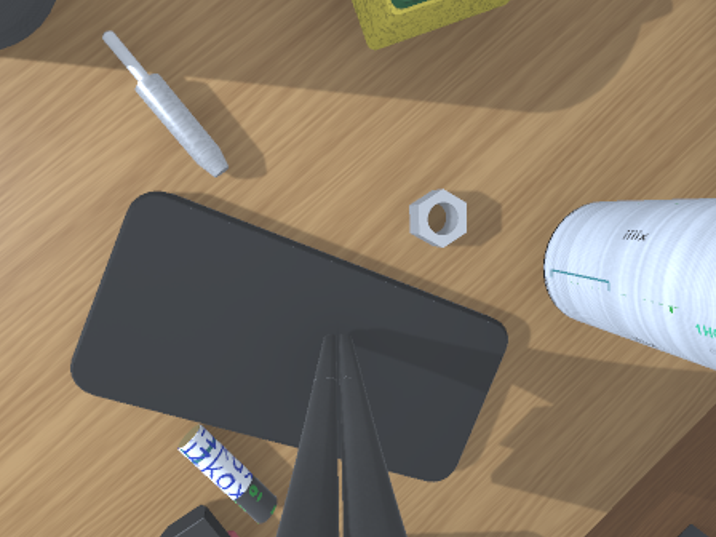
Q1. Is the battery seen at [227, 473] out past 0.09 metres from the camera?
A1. yep

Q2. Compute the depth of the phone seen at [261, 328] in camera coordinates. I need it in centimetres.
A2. It's roughly 13.5 centimetres from the lens.

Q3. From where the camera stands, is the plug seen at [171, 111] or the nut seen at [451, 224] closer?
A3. Should be the plug.

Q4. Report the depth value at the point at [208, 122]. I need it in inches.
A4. Roughly 5.0 inches.

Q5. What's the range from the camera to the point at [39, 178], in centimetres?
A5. Maybe 11.9 centimetres.

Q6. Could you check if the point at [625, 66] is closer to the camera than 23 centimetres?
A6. yep

